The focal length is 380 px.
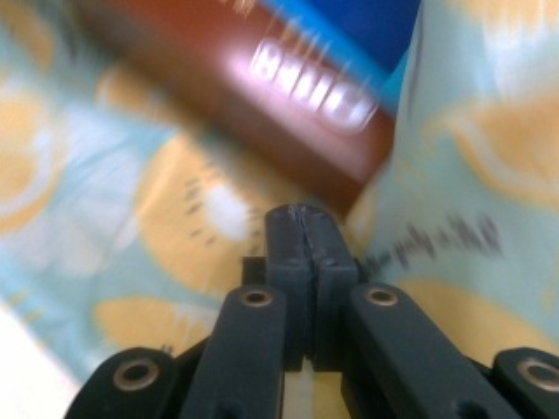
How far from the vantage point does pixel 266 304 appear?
6.8 centimetres

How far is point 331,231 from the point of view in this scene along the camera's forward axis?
0.092 metres

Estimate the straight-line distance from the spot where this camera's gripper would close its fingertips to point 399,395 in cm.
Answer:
6.6

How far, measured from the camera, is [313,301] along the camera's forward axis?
7.9cm

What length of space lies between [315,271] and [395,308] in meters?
0.018

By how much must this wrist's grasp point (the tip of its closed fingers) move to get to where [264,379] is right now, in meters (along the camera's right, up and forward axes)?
(-0.005, -0.016, -0.063)

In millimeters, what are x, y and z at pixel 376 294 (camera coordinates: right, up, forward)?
(18, -16, 72)

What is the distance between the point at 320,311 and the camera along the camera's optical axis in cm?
7.7

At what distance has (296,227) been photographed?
95 millimetres

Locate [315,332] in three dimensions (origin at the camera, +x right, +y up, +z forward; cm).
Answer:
(0.7, -2.5, 7.8)

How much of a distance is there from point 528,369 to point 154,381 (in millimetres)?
54

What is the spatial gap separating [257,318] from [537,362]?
4.2 cm

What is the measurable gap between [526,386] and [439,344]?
1.1 centimetres

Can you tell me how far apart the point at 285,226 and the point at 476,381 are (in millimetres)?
54

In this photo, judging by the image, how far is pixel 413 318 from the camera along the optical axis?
6.4cm

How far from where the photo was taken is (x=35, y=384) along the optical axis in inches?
5.58

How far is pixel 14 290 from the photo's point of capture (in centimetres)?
14.7

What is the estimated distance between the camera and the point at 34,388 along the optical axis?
0.141 metres

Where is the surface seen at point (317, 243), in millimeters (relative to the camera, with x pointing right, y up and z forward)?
(8, -8, 86)
